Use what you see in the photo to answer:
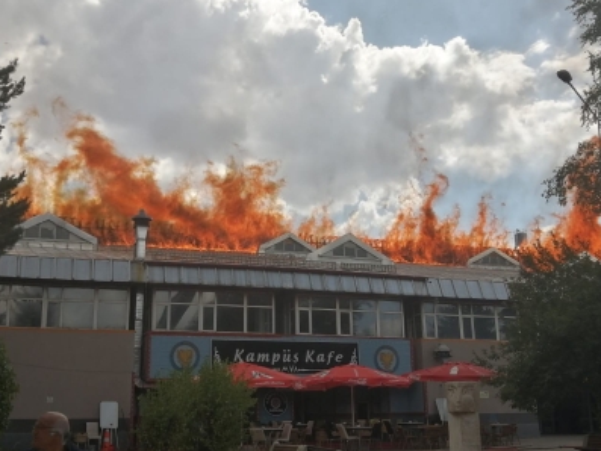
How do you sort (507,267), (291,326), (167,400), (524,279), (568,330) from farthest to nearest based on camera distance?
(507,267)
(291,326)
(524,279)
(568,330)
(167,400)

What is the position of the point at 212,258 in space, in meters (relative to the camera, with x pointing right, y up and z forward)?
(-3.94, -1.46, 33.78)

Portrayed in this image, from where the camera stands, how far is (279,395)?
3134cm

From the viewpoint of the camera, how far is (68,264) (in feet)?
95.5

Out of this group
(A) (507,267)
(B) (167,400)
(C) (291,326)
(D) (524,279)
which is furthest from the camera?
(A) (507,267)

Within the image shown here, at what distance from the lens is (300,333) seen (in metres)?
32.0

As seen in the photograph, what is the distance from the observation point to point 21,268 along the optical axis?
28261 mm

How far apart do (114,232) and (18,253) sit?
28.6ft

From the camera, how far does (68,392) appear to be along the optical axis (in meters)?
27.0

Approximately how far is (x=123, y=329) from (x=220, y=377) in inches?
578

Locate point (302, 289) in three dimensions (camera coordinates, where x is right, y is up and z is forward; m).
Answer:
(0.05, -2.69, 31.64)

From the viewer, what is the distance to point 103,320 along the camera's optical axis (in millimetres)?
29159

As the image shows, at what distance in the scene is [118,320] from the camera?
29.4m

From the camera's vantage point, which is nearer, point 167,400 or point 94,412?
point 167,400

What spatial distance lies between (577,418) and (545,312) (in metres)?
16.6

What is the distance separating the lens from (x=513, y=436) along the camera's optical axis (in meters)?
28.4

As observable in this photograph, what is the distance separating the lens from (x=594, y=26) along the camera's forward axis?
18.1 meters

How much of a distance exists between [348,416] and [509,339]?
34.1 feet

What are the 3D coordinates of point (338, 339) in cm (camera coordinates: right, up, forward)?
(157, -478, 3178)

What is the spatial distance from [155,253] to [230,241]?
14.4m

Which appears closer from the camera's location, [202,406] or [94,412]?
[202,406]

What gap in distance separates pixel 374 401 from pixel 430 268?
28.5ft

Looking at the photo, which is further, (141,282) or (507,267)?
(507,267)
